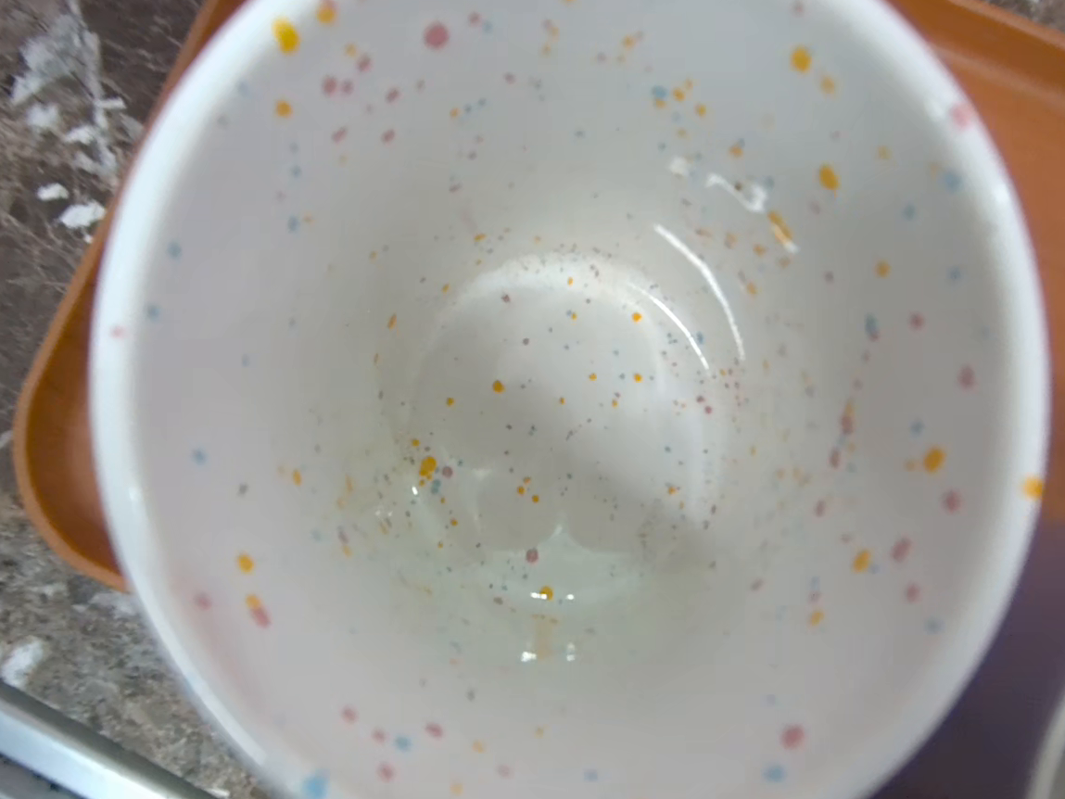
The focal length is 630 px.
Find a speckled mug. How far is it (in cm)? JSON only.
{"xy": [570, 363], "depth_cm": 13.1}
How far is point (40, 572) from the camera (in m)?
0.168
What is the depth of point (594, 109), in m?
0.084
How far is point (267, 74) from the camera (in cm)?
6.1
